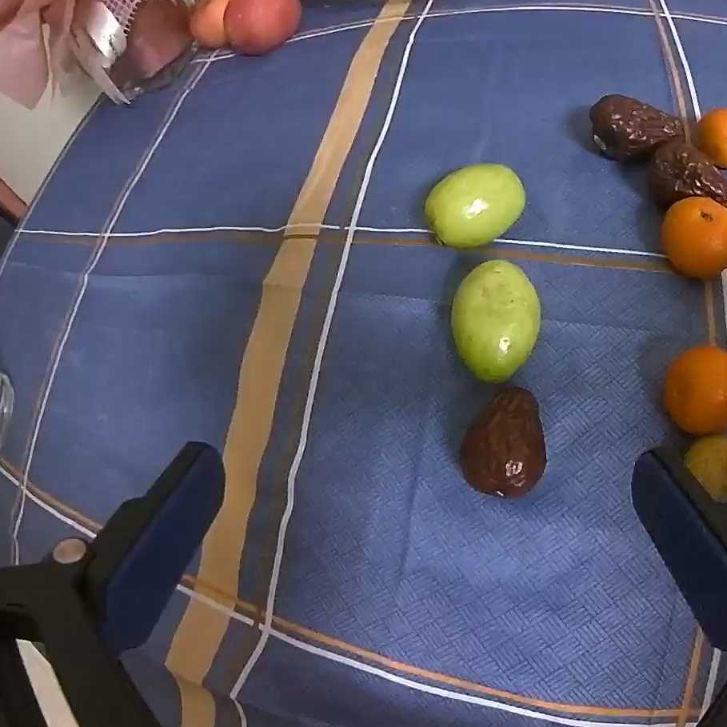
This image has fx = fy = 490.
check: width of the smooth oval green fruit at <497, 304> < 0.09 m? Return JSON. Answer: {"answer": true}
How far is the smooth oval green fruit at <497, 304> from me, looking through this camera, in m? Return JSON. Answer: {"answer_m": 0.194}
